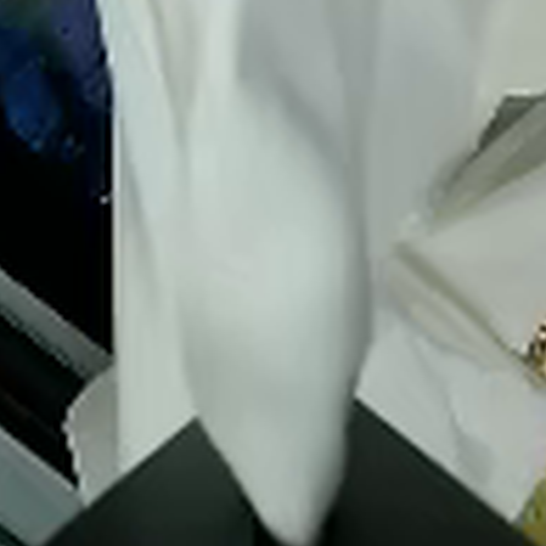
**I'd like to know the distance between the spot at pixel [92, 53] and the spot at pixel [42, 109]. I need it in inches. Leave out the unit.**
1.0

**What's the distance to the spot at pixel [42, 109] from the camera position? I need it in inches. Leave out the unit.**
16.9

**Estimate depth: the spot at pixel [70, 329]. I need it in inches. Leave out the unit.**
17.6

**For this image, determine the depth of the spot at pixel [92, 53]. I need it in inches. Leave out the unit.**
16.7

